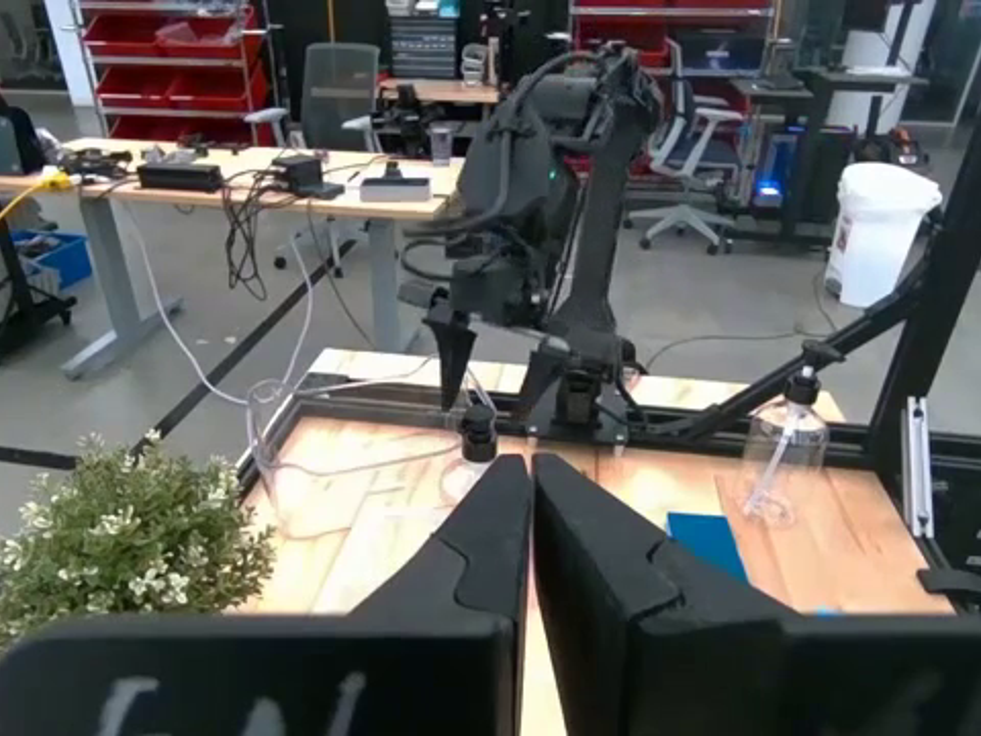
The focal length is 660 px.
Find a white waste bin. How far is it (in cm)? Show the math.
Position in the image: (890, 195)
Opposite edges: (838, 295), (902, 167)
Size in pixels = √((902 − 838)² + (295 − 167)²) = 143 px
True size ≈ 64.5 cm
Distance = focal length × true size ÷ size in pixels = 660 × 64.5 ÷ 143 = 297.7 cm
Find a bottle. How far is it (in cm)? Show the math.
Position in the image: (785, 446)
Opposite edges: (768, 523), (810, 341)
Size in pixels = √((810 − 768)² + (523 − 341)²) = 187 px
True size ≈ 20.3 cm
Distance = focal length × true size ÷ size in pixels = 660 × 20.3 ÷ 187 = 71.6 cm
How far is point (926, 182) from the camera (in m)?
2.978
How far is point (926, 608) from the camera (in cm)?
61.4
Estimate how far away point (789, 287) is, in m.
3.398
